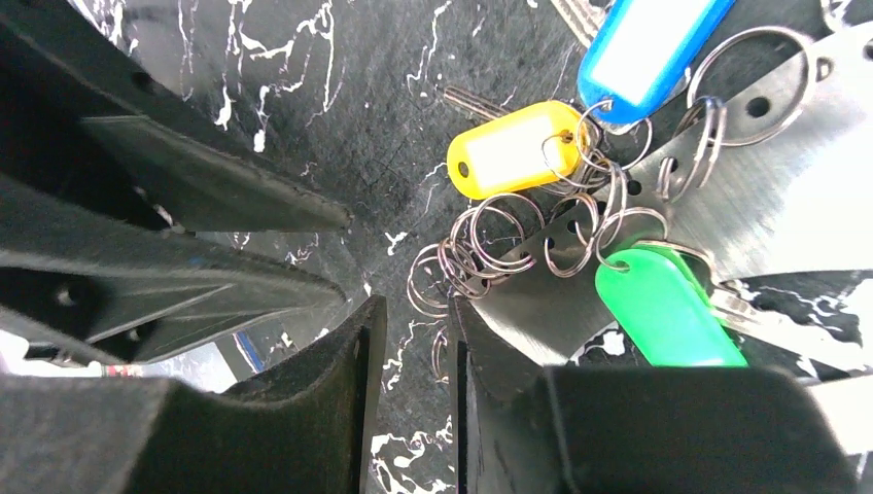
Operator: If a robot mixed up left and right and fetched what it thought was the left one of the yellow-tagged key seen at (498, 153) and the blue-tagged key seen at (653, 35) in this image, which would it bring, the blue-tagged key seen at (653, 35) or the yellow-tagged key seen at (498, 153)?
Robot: the blue-tagged key
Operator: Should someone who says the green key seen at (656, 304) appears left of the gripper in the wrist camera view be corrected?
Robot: yes
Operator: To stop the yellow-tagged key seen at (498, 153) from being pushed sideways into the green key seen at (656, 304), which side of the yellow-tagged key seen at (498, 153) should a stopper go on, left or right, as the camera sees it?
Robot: right
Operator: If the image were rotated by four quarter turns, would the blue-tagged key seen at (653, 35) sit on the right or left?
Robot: right
